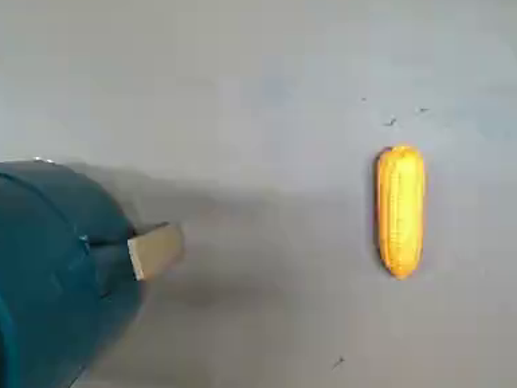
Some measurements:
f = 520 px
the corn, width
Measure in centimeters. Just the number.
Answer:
4.6
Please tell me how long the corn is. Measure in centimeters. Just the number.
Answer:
13.4
